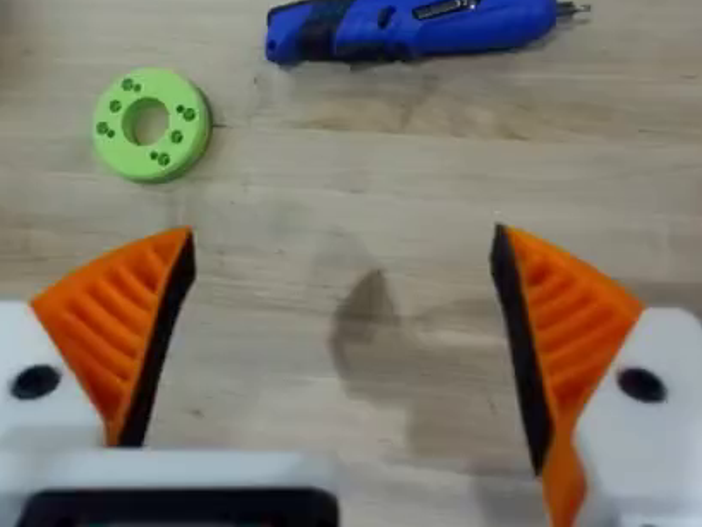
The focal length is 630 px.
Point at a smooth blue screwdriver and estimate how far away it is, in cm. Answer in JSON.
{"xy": [412, 23], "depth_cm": 43.2}
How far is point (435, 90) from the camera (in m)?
0.463
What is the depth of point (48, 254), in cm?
48.6
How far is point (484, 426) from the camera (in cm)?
41.6
